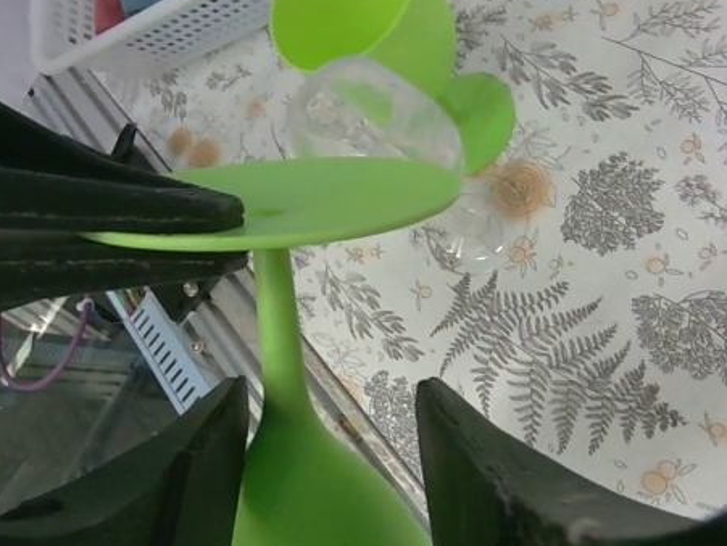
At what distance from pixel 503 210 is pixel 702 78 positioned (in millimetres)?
135

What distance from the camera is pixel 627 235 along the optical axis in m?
0.382

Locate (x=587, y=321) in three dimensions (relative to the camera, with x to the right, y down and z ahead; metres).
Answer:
(0.134, 0.029, 0.383)

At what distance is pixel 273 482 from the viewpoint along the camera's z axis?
0.132 m

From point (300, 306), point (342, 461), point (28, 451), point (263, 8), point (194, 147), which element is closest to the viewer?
point (342, 461)

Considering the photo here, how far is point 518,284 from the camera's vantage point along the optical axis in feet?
1.337

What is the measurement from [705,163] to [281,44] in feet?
0.811

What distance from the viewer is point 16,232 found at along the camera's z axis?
3.78 inches

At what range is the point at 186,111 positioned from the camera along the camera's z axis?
1.942ft

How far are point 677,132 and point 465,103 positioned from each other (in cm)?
13.8

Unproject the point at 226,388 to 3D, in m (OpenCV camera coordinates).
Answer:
(-0.029, 0.024, 0.129)

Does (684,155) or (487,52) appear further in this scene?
(487,52)

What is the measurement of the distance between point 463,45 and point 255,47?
0.655ft

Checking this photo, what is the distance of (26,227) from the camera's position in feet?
0.300

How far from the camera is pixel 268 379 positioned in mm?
133

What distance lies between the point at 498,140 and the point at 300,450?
34.1 centimetres

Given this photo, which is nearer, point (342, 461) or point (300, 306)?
point (342, 461)

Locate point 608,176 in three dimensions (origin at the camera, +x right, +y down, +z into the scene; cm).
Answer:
(14.9, -5.9, 39.4)

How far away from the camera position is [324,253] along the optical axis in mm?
485

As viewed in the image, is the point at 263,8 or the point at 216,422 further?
the point at 263,8

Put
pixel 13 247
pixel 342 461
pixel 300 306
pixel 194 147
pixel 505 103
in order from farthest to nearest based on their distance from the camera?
pixel 194 147 > pixel 300 306 > pixel 505 103 > pixel 342 461 > pixel 13 247

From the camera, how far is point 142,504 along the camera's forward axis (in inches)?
2.88

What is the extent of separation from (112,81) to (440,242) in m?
0.427
